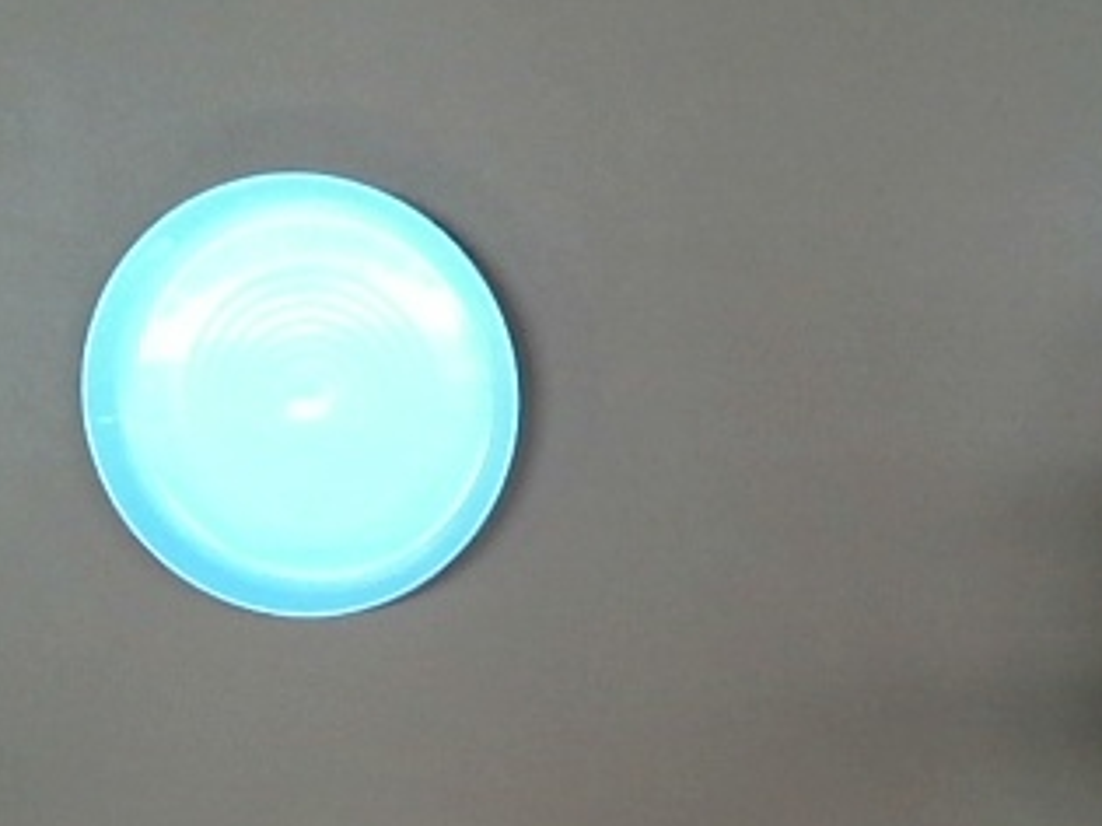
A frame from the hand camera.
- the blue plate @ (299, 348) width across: 19 cm
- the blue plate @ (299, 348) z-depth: 58 cm
